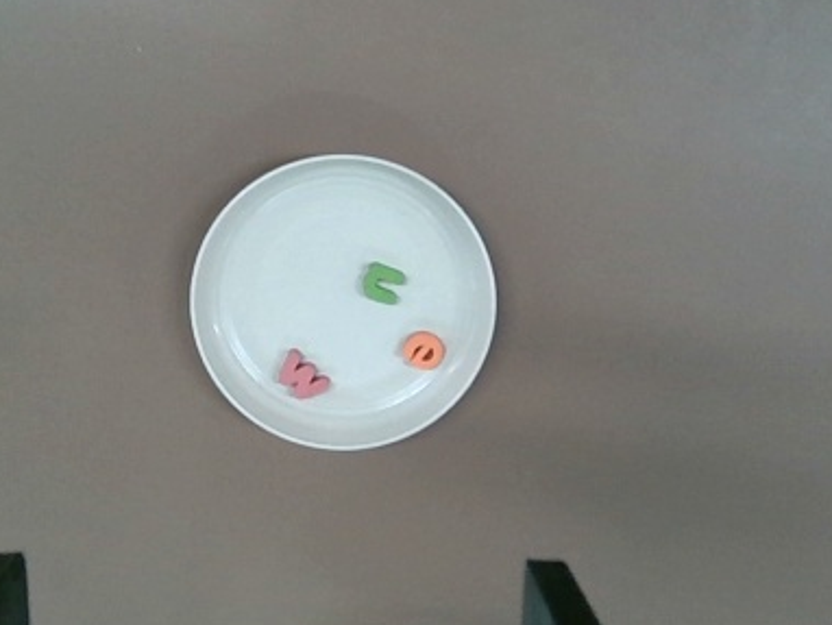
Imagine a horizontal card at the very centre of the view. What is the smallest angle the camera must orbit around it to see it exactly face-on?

15 degrees

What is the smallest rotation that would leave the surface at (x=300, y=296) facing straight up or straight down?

2 degrees

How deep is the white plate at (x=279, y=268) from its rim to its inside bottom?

0.017 meters

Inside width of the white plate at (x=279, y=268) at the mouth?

0.188 meters

